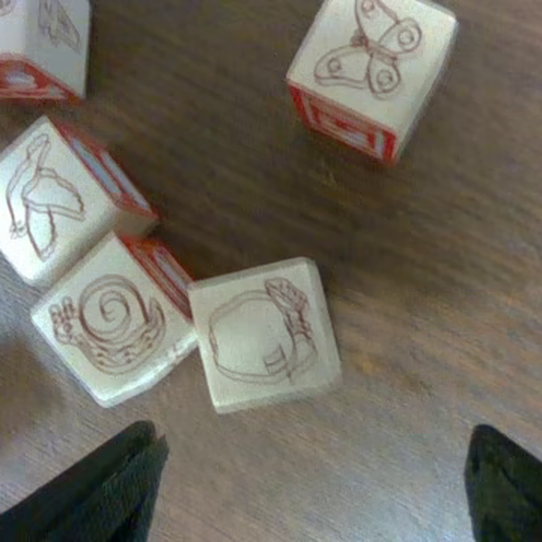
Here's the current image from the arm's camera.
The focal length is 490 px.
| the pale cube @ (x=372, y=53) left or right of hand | Right. |
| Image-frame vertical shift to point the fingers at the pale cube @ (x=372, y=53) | Up. |
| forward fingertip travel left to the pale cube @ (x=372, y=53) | 6 centimeters. |
